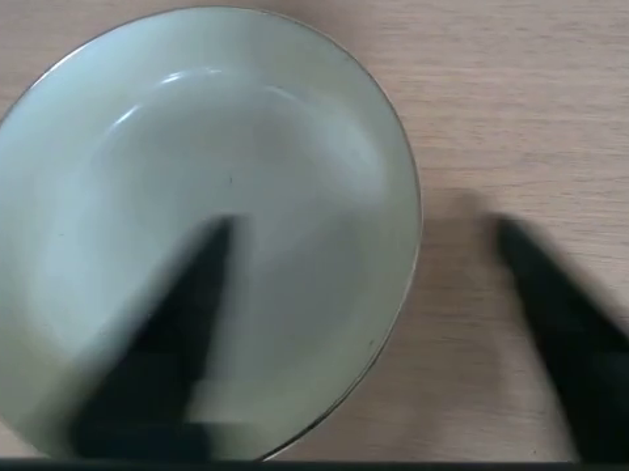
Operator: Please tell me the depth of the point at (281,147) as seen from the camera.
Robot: 156 millimeters.
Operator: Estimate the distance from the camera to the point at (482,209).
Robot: 135 millimeters.
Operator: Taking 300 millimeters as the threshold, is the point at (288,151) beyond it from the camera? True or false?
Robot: False.
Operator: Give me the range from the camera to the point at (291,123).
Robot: 154 millimeters.
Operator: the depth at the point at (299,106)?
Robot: 153 millimeters.
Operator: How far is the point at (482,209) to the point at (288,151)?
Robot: 70 millimeters.
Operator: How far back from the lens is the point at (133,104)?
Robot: 164 millimeters.
